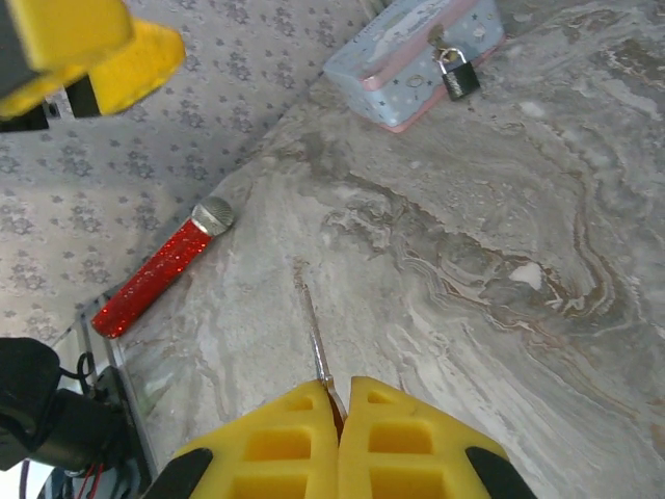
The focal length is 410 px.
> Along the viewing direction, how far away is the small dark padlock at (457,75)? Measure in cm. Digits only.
42.2
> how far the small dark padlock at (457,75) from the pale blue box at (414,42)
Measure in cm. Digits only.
5.7
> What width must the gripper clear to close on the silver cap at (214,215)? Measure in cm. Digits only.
4.7
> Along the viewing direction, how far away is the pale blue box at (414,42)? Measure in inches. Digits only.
16.1
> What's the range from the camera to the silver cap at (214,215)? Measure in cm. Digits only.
51.6
